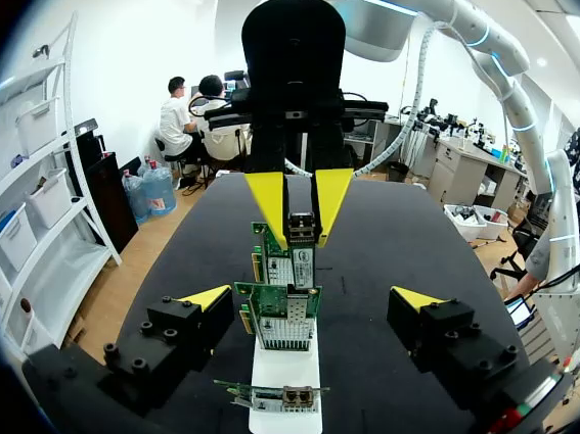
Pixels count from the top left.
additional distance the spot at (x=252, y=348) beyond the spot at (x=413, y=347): 17 cm
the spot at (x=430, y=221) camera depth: 47 cm
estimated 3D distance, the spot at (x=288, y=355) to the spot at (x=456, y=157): 195 cm
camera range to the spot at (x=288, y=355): 23 cm
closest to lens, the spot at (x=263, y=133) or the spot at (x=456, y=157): the spot at (x=263, y=133)
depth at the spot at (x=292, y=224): 13 cm
